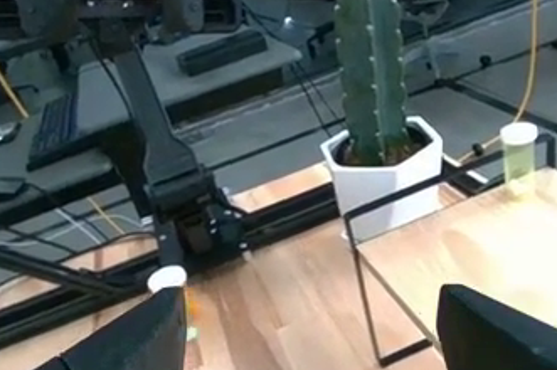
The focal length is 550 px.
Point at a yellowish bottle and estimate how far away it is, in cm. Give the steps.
Position in the image: (517, 132)
Opposite edges: (519, 121), (519, 195)
Size in pixels = 195 - 121 = 74 px
Actual size ≈ 6.4 cm
Distance from the camera = focal length × actual size / size in pixels = 550 × 6.4 / 74 = 47.6 cm
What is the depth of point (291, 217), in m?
0.810
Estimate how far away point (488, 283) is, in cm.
39.0
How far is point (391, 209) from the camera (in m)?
0.622
